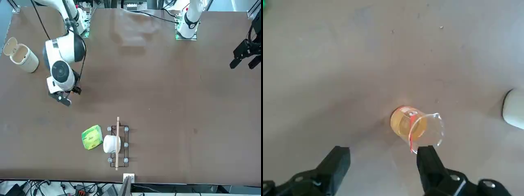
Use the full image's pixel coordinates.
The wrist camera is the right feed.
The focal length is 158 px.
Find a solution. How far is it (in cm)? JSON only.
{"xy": [403, 123], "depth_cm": 30.4}
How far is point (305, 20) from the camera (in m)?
0.261
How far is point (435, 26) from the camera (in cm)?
35.9
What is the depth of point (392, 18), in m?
0.318
